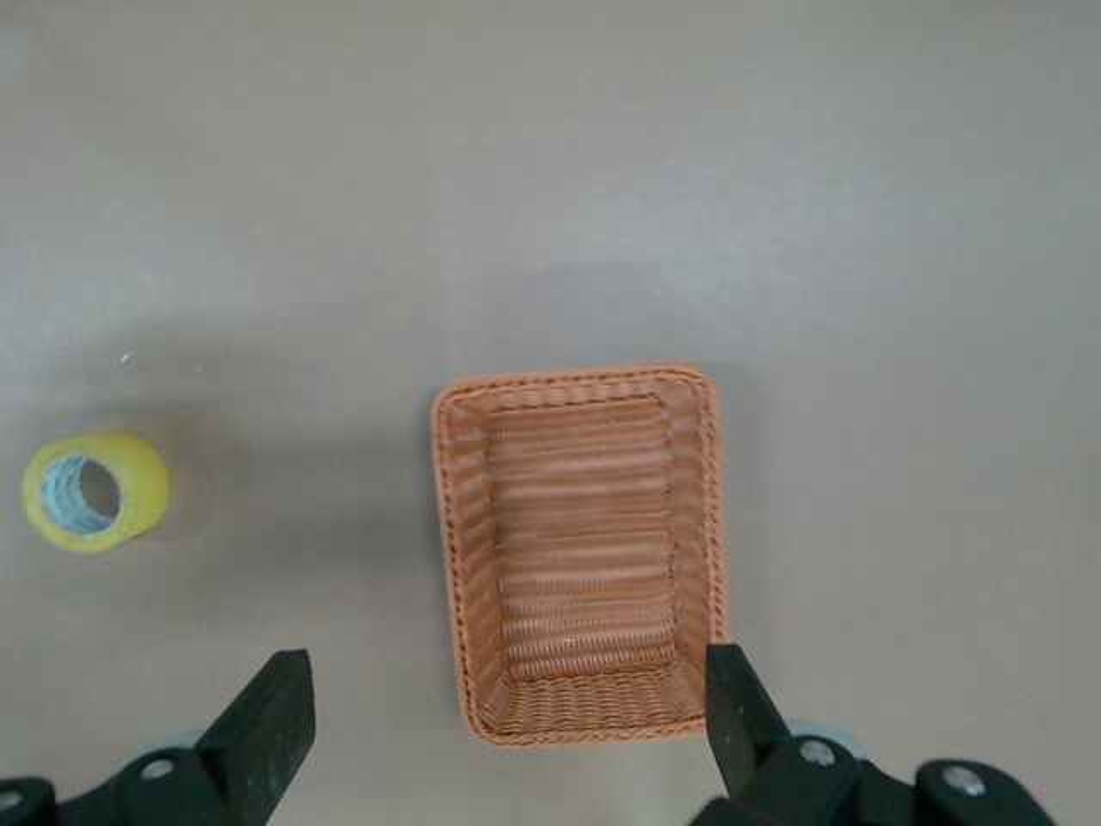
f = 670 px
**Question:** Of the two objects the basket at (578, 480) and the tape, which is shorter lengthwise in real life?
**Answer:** the tape

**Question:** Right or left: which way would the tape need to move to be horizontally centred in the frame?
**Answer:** right

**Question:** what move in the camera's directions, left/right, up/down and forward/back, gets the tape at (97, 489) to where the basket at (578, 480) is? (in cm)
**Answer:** 47.9 cm to the right, 1.2 cm up, 2.3 cm back

